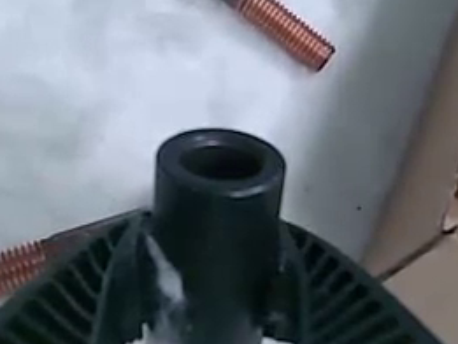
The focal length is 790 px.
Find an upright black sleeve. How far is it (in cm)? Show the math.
Pixel: (211, 309)
Opposite edges: (150, 257), (283, 257)
Size in pixels = 283 - 150 = 133 px
Physical size ≈ 2.1 cm
Depth = focal length · physical size / size in pixels = 790 · 2.1 / 133 = 12.5 cm
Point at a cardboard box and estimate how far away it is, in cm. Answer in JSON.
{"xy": [450, 109], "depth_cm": 19.4}
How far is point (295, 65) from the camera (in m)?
0.222
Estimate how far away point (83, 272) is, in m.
0.115
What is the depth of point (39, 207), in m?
0.189
